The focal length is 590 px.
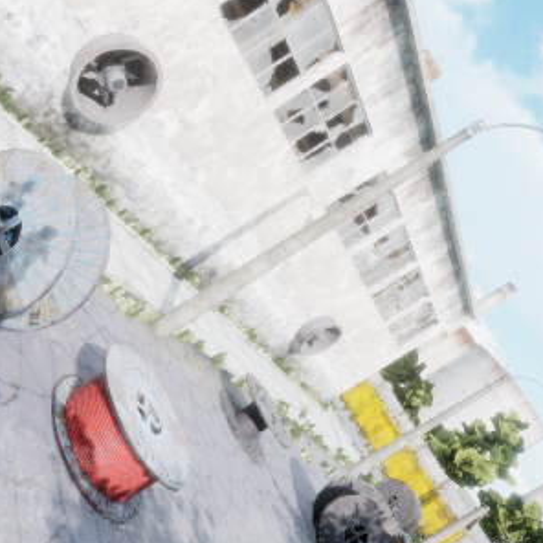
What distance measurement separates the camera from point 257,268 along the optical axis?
1401 centimetres

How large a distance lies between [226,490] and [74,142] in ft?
28.4

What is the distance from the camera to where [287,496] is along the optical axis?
17396 mm

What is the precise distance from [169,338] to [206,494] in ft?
13.7

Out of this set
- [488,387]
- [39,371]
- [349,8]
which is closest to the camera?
[39,371]

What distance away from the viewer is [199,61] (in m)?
14.0

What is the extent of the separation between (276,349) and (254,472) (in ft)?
42.3

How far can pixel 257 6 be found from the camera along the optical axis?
111 ft

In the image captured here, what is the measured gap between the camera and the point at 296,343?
94.8ft

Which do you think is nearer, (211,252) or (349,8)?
(349,8)

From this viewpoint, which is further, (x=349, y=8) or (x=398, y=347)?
(x=398, y=347)

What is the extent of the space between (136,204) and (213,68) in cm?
485

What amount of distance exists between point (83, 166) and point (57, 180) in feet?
29.1

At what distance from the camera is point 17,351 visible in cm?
788

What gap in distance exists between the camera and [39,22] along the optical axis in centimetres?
1133

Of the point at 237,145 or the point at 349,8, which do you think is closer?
the point at 349,8

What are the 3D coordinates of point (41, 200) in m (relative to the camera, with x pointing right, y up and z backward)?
(-2.71, 0.83, -6.62)

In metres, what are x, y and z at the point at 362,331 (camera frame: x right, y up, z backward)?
(4.33, -2.64, -31.12)

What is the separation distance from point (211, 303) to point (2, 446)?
7.70 m

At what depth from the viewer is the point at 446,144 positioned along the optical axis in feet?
45.2

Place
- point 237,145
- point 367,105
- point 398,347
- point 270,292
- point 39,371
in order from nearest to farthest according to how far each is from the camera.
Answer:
point 39,371 < point 237,145 < point 367,105 < point 270,292 < point 398,347

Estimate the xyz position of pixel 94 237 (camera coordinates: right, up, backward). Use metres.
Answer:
(-2.25, 0.44, -7.30)

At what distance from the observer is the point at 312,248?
2323cm
